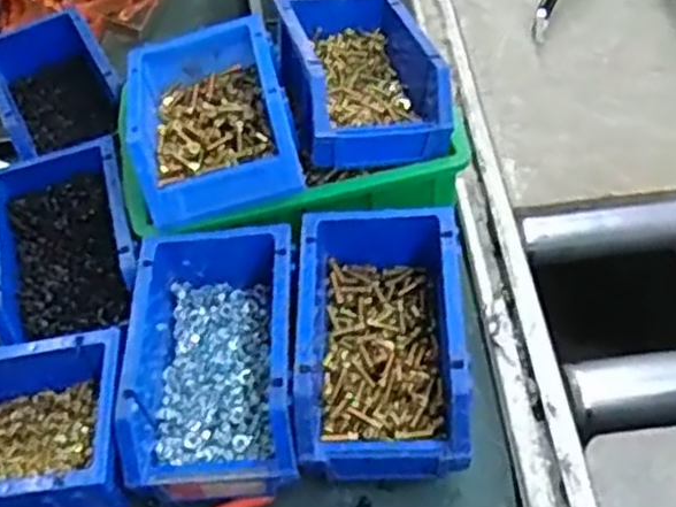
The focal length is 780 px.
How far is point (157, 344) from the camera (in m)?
0.47
